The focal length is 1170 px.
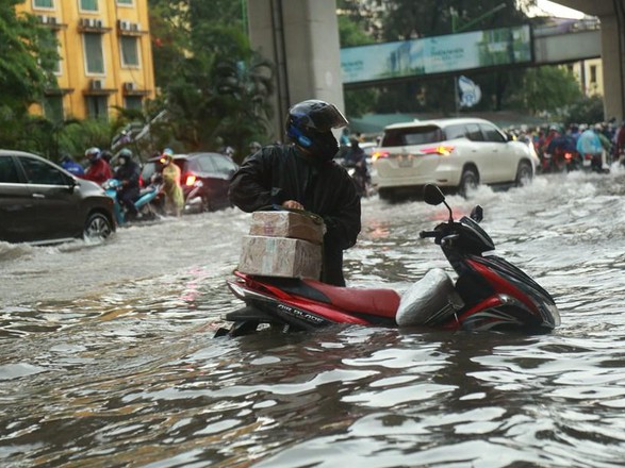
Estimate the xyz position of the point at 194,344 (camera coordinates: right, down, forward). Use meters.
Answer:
(-0.75, 0.70, 7.42)

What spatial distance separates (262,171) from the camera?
275 inches

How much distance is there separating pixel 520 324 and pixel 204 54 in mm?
26813

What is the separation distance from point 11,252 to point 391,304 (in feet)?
33.3

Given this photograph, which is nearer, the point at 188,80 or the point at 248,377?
the point at 248,377

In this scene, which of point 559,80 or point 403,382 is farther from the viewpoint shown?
point 559,80

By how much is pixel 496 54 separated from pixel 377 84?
702 centimetres

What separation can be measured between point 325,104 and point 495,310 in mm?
1545

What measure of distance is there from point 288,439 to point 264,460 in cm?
31

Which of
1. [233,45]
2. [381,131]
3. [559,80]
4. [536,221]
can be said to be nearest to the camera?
[536,221]

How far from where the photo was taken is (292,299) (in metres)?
6.69

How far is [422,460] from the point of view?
4.12 meters

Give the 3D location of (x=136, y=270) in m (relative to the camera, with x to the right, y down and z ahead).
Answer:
(-1.98, 0.41, 13.22)

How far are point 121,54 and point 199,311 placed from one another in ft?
166

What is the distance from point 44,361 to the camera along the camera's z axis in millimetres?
7329

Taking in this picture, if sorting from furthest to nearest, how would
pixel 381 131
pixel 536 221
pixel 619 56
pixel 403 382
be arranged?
pixel 381 131, pixel 619 56, pixel 536 221, pixel 403 382

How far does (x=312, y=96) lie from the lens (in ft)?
97.3

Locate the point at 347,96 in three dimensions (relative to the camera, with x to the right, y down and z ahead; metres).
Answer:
(2.23, -8.77, 74.72)

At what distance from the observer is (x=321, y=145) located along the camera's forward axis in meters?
6.87

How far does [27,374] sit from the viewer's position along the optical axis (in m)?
6.86

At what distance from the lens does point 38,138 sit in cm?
2854

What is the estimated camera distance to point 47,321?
368 inches

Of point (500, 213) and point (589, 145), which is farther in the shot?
point (589, 145)
